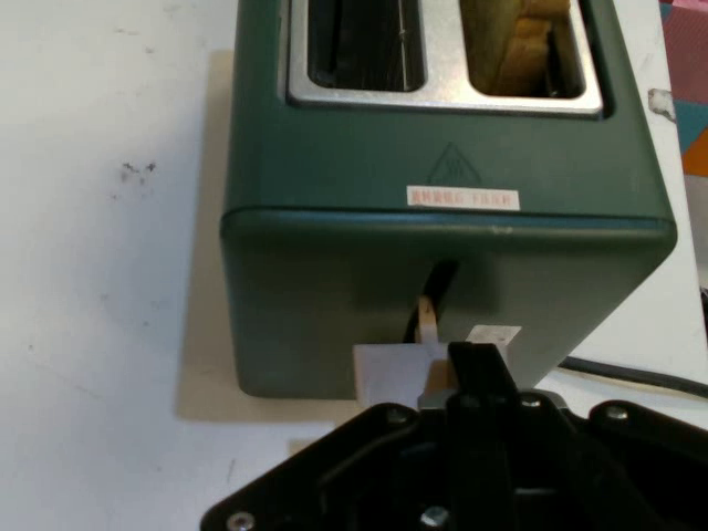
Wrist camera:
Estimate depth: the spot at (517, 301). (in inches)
Depth: 8.3 inches.
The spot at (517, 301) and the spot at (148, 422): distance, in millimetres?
Best guess: 181 millimetres.
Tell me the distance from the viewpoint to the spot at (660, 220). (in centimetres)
About 18.4 centimetres.
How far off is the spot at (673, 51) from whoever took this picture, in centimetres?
That's 89.3 centimetres.
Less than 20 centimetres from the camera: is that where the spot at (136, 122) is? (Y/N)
N
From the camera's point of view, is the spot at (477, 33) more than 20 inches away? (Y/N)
N
